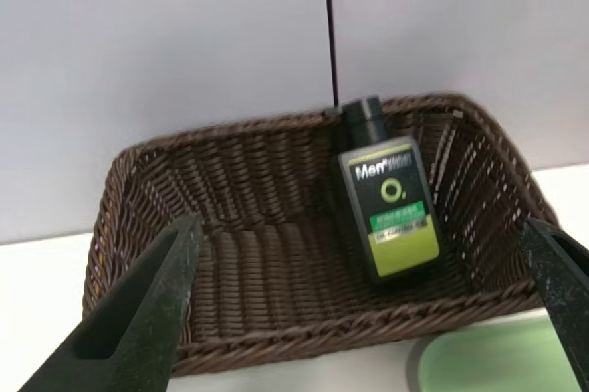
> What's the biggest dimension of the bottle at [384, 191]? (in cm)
My estimate is 13.3 centimetres.
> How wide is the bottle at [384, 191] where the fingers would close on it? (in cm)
About 6.6 centimetres, judging by the image.
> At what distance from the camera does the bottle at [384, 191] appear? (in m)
Looks like 0.318 metres.
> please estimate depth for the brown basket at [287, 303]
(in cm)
Approximately 34.8 centimetres.
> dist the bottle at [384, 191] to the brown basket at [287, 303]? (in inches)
About 4.7 inches.
